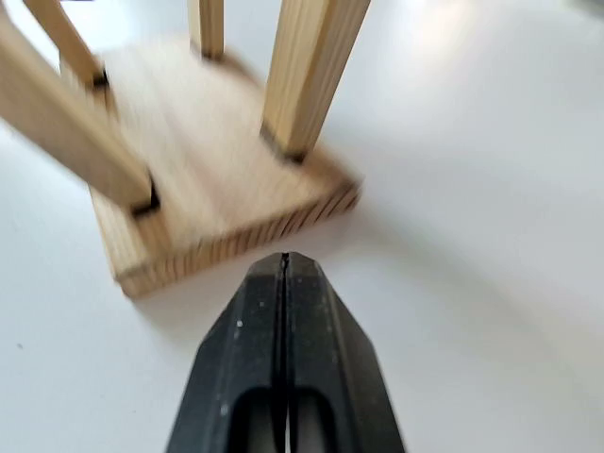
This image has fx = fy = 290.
the spot at (284, 228) camera range (meters):
0.15
the spot at (591, 410) camera range (meters):
0.12
the spot at (141, 239) camera range (meters):
0.13
the spot at (109, 315) camera range (meters):
0.13
the spot at (200, 58) camera range (meters):
0.23
